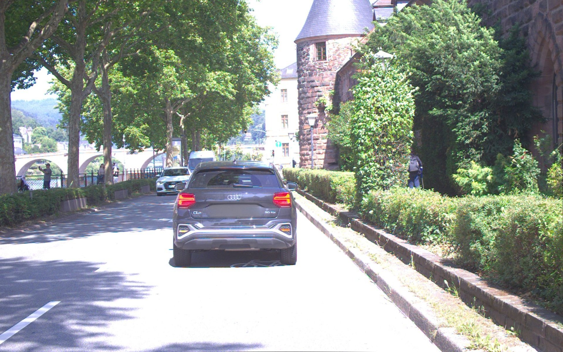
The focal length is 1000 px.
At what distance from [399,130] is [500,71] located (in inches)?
388

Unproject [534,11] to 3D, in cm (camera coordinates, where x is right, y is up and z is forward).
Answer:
(764, 478, 3004)

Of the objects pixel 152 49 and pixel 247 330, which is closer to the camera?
pixel 247 330

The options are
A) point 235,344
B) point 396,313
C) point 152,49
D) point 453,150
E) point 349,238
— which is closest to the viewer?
point 235,344

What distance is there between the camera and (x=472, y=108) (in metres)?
29.8

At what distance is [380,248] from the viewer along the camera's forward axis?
1547cm

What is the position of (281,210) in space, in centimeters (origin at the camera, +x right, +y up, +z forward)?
(2, -52, 1370)

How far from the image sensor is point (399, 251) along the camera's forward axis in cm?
1465

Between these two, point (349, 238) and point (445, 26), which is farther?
point (445, 26)

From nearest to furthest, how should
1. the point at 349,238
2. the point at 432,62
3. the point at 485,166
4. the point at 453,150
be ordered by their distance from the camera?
the point at 349,238 < the point at 485,166 < the point at 432,62 < the point at 453,150

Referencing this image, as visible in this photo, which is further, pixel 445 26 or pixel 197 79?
pixel 197 79

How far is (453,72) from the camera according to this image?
29.5 meters

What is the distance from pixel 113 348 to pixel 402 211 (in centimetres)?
847

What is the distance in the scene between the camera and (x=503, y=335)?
7.74 metres

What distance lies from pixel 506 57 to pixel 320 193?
368 inches

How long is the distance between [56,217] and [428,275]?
1903cm

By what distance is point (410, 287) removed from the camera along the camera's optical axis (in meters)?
10.8

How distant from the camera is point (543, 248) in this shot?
318 inches

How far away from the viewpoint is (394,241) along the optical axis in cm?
1517

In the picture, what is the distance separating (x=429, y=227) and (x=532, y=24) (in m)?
18.7

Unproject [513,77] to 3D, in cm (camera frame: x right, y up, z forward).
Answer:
(667, 268, 2858)

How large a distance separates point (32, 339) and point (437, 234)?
20.8 feet

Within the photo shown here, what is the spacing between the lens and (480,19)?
1200 inches
